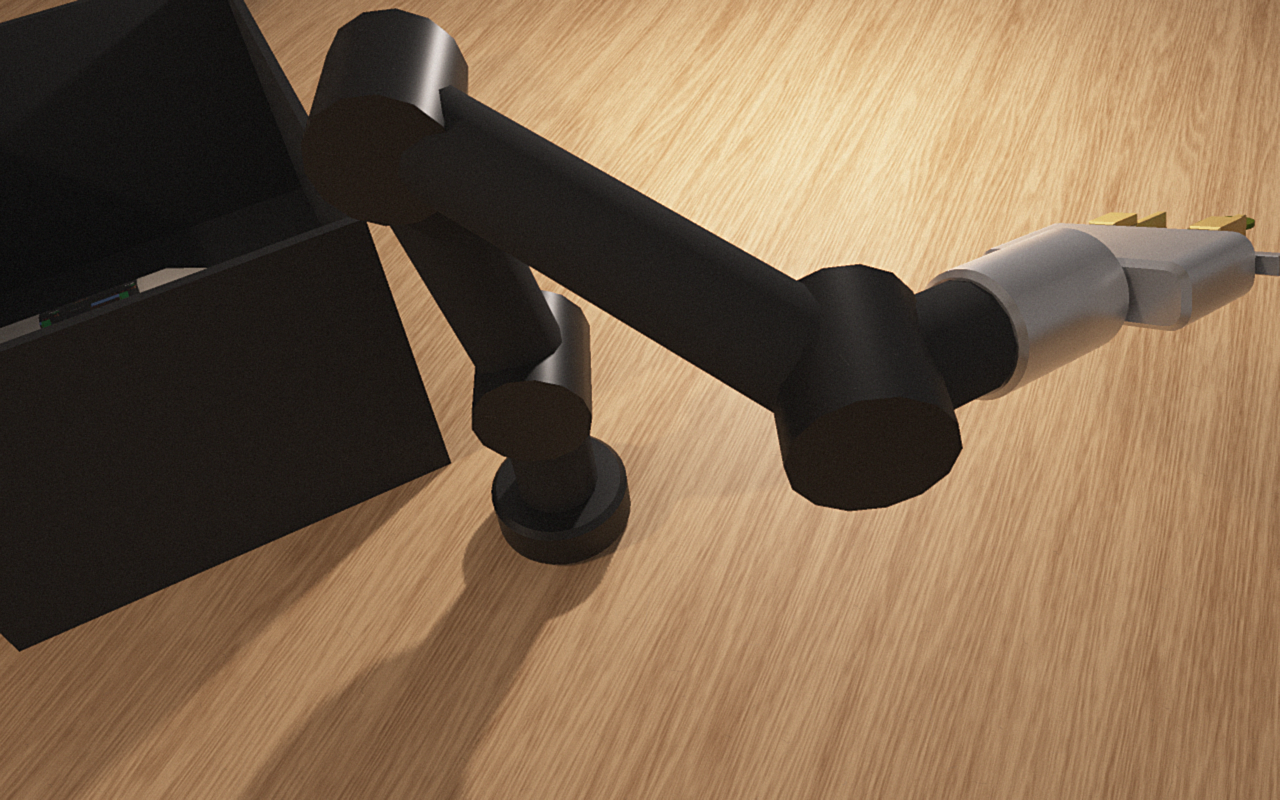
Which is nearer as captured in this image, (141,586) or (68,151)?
(141,586)

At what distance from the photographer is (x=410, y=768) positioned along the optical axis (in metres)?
0.606

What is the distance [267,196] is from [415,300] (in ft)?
0.732

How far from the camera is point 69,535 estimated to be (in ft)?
2.108

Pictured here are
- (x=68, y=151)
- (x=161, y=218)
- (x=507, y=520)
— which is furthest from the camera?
(x=161, y=218)

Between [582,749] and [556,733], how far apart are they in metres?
0.019

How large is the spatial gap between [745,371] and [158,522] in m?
0.433

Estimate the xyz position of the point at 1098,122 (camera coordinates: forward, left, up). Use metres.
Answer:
(0.963, -0.417, 0.252)

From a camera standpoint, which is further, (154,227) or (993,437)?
(154,227)

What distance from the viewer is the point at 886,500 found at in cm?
42.8

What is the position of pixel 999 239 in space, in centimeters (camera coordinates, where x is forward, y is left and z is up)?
(86.8, -29.5, 13.2)

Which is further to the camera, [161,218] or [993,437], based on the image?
[161,218]

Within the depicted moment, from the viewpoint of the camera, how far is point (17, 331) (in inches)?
31.61

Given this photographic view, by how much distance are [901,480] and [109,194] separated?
2.578 ft

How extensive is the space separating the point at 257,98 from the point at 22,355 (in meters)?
0.445

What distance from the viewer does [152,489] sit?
649 mm

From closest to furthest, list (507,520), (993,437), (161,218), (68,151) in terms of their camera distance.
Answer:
1. (507,520)
2. (993,437)
3. (68,151)
4. (161,218)

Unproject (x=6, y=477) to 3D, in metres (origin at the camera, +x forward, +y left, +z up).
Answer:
(0.596, 0.357, -0.044)

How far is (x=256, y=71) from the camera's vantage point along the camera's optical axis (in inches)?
35.75

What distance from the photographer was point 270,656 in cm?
66.4

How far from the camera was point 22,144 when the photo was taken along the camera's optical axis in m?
0.863

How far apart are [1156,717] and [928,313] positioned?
312 mm

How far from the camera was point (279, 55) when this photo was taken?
1.186 meters
